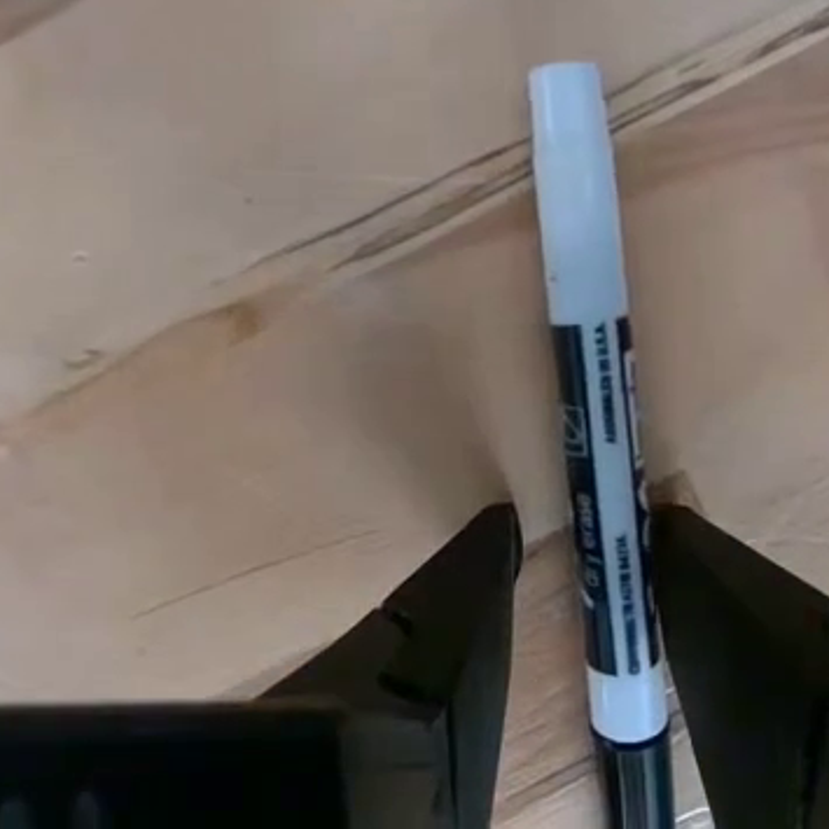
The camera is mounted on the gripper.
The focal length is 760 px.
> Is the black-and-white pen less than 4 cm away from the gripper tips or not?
yes
